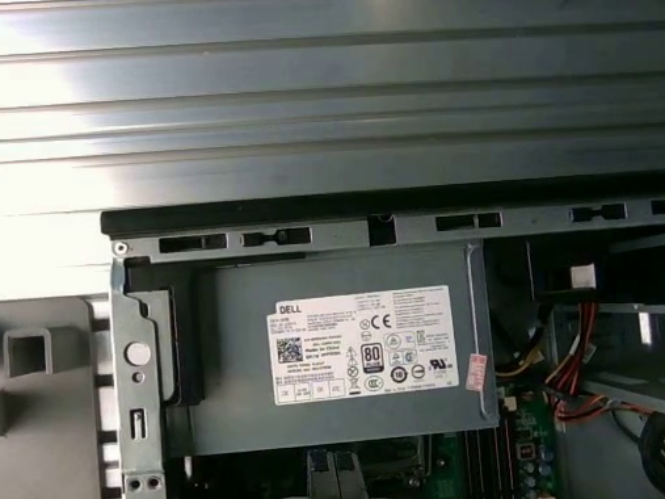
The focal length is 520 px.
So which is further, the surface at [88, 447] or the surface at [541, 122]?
surface at [541, 122]
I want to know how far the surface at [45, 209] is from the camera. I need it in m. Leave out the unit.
0.364
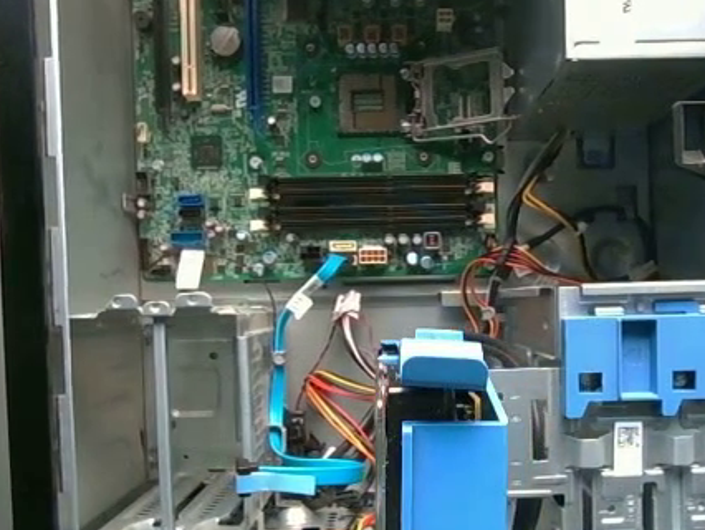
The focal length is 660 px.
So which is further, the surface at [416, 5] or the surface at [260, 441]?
surface at [416, 5]
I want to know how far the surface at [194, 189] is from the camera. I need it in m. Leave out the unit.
0.453
